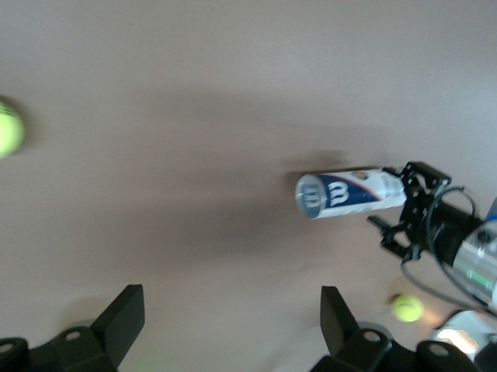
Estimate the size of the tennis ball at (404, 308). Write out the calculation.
Physical span ≈ 7.8 cm
Endpoints: (391, 308), (423, 308)
Span in pixels = 423 − 391 = 32 px
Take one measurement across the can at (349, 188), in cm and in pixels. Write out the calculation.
Physical span ≈ 6.6 cm
Endpoints: (348, 171), (352, 212)
Span in pixels = √((352 − 348)² + (212 − 171)²) = 41 px
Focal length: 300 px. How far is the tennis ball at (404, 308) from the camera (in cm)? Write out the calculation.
Distance from the camera = focal length × physical span ÷ span in pixels = 300 × 7.8 ÷ 32 = 73.1 cm
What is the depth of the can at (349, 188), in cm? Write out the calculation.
Distance from the camera = focal length × physical span ÷ span in pixels = 300 × 6.6 ÷ 41 = 48.3 cm
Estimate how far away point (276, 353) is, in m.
0.691
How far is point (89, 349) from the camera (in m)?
0.095
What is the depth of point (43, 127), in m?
0.355
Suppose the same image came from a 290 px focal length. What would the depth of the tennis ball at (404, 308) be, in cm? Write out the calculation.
Distance from the camera = focal length × physical span ÷ span in pixels = 290 × 7.8 ÷ 32 = 70.7 cm
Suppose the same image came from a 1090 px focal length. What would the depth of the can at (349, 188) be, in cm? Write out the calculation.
Distance from the camera = focal length × physical span ÷ span in pixels = 1090 × 6.6 ÷ 41 = 175.5 cm
